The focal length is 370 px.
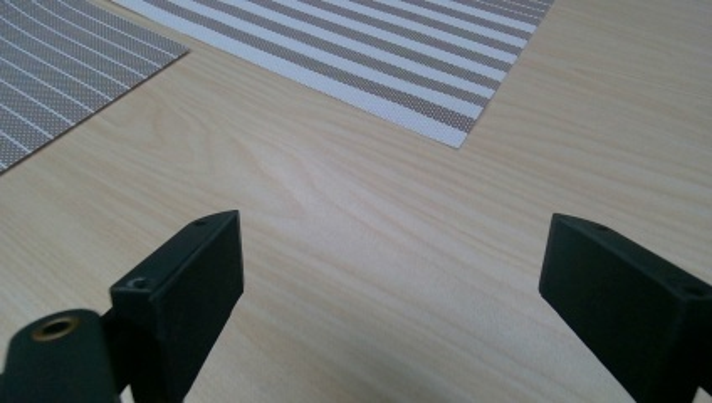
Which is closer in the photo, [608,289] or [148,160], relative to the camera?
[608,289]

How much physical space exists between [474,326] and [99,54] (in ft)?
0.934

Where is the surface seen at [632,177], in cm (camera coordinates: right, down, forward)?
(14.8, -1.3, 19.3)

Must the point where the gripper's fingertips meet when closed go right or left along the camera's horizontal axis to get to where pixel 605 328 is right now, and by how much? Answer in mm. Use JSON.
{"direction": "right", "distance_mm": 44}

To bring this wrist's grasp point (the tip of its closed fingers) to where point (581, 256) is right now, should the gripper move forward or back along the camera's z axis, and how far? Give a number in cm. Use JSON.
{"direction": "back", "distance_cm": 3.1}

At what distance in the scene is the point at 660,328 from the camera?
6.4cm

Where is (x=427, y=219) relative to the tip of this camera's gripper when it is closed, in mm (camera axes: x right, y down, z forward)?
(26, 2, 65)

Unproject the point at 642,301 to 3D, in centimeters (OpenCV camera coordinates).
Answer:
(5.3, 1.9, 6.7)

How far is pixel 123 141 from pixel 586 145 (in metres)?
0.262

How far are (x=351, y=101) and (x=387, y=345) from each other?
0.142 metres

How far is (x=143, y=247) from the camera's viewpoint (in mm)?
167

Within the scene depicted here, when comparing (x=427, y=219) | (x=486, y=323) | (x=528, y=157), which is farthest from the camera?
(x=528, y=157)

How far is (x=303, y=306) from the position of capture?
0.153 meters

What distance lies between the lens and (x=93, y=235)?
170 mm

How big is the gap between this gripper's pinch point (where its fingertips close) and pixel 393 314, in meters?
0.057

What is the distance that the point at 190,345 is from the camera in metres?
0.070

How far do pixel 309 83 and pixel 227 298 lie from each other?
0.178 metres

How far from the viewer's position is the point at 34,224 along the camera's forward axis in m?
0.173

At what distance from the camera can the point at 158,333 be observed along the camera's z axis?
0.061m

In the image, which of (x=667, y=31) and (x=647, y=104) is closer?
(x=647, y=104)

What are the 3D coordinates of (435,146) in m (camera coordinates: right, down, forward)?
(0.045, -0.030, 0.204)

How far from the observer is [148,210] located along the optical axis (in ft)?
0.585

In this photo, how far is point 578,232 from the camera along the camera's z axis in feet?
0.269

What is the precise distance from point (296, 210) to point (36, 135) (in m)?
0.158

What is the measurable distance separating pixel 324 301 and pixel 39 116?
0.664ft

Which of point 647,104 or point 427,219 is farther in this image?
point 647,104

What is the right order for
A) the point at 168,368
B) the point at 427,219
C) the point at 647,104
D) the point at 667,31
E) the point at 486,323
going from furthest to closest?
the point at 667,31 → the point at 647,104 → the point at 427,219 → the point at 486,323 → the point at 168,368
